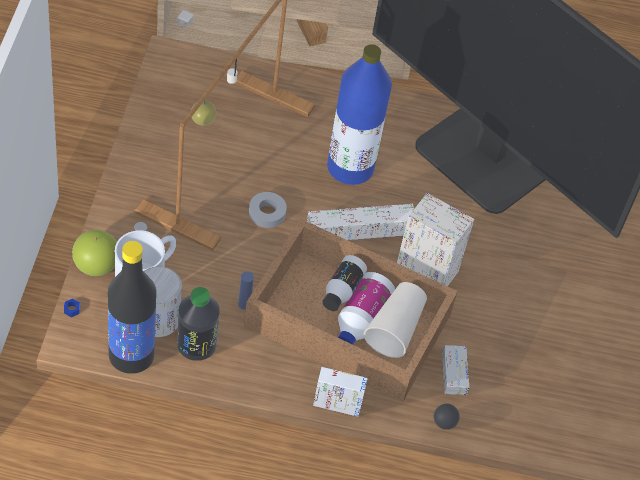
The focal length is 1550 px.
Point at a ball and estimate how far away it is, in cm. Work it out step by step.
Position in the image: (446, 416)
Endpoints: (434, 417), (459, 417)
Size in pixels = 459 - 434 = 25 px
Physical size ≈ 4.1 cm
Depth = focal length · physical size / size in pixels = 1550 · 4.1 / 25 = 254.2 cm
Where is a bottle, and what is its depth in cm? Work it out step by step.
Position in the image: (131, 314)
Endpoints: (108, 307), (155, 307)
Size in pixels = 155 - 108 = 47 px
Physical size ≈ 7.3 cm
Depth = focal length · physical size / size in pixels = 1550 · 7.3 / 47 = 240.7 cm
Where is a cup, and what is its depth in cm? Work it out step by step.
Position in the image: (396, 321)
Endpoints: (379, 352), (413, 284)
Size in pixels = √((413 - 379)² + (352 - 284)²) = 76 px
Physical size ≈ 12.8 cm
Depth = focal length · physical size / size in pixels = 1550 · 12.8 / 76 = 261.1 cm
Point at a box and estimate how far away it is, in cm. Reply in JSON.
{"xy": [435, 240], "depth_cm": 262.0}
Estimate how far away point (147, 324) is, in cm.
246.4
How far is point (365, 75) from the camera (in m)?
2.640
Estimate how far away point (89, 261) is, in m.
2.618
